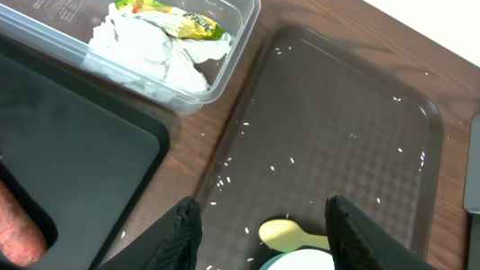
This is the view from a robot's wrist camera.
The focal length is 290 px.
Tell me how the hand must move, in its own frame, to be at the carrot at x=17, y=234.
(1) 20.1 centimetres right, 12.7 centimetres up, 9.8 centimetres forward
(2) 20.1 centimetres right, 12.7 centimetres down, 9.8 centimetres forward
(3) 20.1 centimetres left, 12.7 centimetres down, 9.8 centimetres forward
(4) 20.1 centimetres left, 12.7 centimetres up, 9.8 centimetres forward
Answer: (3)
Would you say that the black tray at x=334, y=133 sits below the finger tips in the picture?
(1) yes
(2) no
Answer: (2)
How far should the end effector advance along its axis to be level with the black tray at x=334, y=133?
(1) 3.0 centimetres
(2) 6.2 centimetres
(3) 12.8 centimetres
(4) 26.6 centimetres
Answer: (4)
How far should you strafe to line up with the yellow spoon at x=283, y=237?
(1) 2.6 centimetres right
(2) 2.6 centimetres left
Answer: (1)
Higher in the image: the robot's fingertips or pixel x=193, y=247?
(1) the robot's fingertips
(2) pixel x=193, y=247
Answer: (1)
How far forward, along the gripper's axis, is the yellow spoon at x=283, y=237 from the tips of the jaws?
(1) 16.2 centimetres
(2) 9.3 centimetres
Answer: (1)
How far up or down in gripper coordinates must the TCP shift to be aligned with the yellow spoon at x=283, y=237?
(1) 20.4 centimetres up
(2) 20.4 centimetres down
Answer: (2)
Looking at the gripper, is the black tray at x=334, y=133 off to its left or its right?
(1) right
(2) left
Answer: (1)
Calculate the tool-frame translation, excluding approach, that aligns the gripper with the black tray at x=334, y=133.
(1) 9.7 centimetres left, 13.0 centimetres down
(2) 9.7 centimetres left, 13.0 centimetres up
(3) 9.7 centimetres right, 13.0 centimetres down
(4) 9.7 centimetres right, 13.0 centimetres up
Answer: (3)
